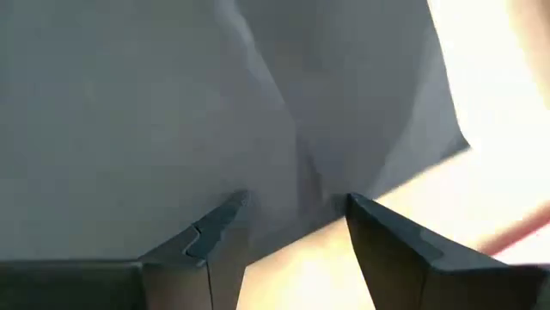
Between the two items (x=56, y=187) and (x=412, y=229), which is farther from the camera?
(x=56, y=187)

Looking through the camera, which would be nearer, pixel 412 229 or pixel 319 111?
pixel 412 229

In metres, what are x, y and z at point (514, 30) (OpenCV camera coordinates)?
(0.094, -0.049, 0.108)

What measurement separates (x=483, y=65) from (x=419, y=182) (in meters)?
0.052

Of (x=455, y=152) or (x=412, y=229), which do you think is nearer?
(x=412, y=229)

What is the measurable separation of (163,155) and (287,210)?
0.168 ft

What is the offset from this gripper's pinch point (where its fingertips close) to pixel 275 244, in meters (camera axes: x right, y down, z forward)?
(-0.011, 0.016, 0.000)

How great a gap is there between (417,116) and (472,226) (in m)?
0.052

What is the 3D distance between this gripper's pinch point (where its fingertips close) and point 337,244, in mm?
21

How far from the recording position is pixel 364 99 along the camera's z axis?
0.107m

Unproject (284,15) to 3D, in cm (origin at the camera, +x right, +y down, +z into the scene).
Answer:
(0.3, -5.1, 10.1)

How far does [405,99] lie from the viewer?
0.108 metres

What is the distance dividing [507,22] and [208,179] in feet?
0.430

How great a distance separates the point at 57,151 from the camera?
10.1 cm

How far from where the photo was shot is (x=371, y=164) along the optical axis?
0.358ft

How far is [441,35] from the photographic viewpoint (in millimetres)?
107

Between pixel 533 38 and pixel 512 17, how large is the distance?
0.039 ft

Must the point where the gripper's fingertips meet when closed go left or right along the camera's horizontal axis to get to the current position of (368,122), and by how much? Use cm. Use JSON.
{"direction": "right", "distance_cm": 2.5}

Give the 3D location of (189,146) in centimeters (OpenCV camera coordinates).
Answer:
(-3.2, -0.3, 10.4)

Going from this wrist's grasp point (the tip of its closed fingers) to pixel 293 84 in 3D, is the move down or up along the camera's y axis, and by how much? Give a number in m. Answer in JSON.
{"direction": "up", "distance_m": 0.045}

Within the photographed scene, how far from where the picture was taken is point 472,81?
109mm

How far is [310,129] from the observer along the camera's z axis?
0.106m

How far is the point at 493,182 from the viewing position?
0.113 m

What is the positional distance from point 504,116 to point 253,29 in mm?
105

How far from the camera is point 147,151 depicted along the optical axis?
0.339 ft
